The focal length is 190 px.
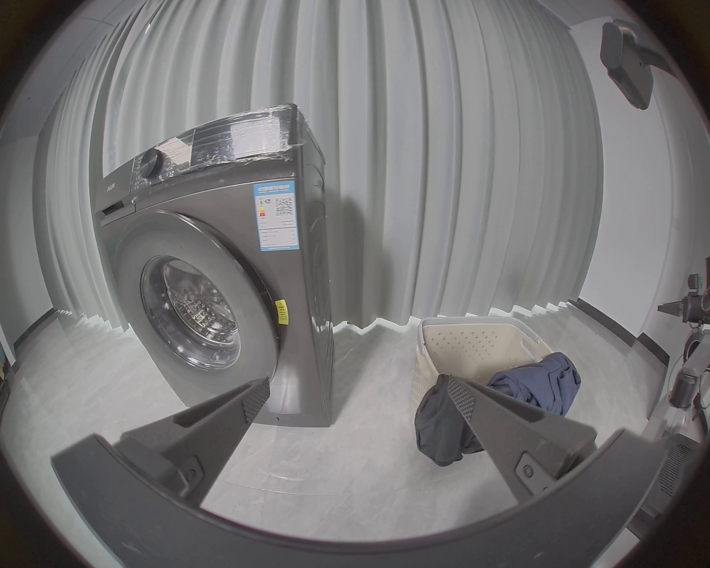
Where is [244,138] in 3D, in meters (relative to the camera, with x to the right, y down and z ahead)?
(-0.170, -0.225, 0.228)

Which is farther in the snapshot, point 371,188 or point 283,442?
point 371,188

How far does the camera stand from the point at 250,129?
0.738ft

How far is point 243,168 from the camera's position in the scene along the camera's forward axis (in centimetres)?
24.8

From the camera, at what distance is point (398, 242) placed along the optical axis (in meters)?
0.925

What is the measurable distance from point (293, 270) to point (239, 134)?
245mm

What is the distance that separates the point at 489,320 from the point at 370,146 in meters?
0.809

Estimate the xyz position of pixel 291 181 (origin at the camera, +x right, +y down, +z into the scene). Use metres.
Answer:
(-0.097, -0.157, 0.267)

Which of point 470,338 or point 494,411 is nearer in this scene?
point 494,411

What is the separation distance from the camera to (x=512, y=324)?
0.532 m

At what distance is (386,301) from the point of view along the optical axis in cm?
108.0

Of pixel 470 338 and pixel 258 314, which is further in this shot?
pixel 470 338

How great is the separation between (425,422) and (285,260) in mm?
434

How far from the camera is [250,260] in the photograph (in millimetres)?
314

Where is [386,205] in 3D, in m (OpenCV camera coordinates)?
(0.155, -0.378, 0.888)

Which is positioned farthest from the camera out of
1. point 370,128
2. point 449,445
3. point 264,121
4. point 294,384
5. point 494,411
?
point 370,128

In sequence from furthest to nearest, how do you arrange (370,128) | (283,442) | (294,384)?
(370,128)
(283,442)
(294,384)

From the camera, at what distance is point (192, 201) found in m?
0.262

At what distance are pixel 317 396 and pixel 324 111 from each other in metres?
1.046

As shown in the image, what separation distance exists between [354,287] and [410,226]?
0.408 m

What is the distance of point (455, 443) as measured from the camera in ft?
1.010

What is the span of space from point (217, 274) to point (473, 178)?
1.114 meters

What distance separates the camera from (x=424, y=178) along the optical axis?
0.789 meters
